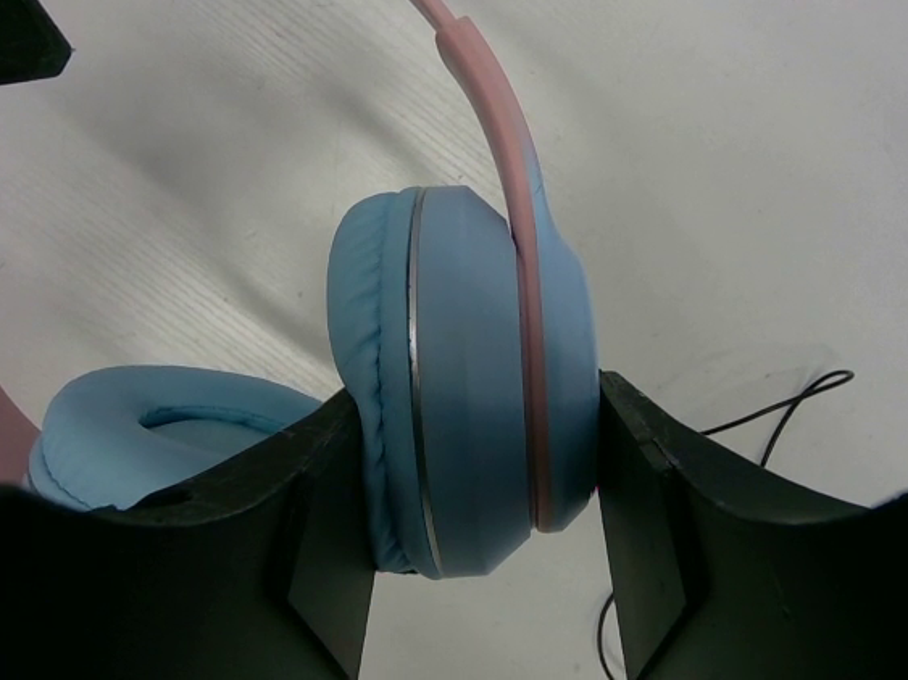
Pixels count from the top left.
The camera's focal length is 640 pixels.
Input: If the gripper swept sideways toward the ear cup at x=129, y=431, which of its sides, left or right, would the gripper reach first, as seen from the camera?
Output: right
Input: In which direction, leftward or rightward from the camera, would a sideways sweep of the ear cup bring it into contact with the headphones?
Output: rightward
